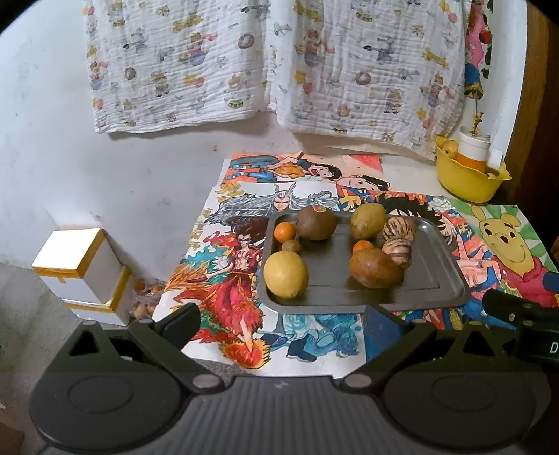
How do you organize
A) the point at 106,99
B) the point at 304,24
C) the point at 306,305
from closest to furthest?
the point at 306,305 < the point at 304,24 < the point at 106,99

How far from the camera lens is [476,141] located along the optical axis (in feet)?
1.37

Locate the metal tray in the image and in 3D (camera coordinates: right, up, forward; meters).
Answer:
(450, 280), at (0.262, -0.057, 0.336)

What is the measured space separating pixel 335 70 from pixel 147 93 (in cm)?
45.6

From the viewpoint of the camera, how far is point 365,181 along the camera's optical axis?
55.7 centimetres

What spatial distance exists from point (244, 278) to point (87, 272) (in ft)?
2.51

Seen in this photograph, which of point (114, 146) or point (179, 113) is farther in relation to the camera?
point (114, 146)

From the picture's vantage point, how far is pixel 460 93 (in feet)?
1.43

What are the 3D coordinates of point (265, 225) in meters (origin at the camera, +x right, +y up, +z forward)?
(-0.028, 0.029, 0.437)

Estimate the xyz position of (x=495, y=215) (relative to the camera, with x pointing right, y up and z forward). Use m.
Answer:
(0.515, 0.068, 0.464)

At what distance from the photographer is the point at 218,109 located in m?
0.53

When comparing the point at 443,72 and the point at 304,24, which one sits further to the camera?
the point at 443,72

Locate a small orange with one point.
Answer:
(363, 246)

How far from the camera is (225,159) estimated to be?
24.73 inches

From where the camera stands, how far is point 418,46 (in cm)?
39.1

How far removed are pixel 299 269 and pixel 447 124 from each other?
56.3 centimetres

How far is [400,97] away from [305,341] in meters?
0.55

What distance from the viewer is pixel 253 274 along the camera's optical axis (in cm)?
36.6

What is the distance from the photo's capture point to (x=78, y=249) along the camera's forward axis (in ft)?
2.48
